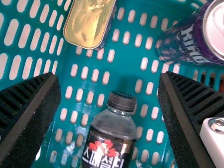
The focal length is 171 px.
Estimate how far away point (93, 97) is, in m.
0.280
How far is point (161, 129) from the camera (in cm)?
27.9
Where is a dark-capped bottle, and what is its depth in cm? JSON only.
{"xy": [107, 144], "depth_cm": 20.9}
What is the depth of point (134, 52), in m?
0.281
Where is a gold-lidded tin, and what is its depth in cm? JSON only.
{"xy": [90, 12], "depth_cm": 23.4}
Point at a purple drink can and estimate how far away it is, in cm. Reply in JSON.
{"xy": [212, 30], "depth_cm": 13.1}
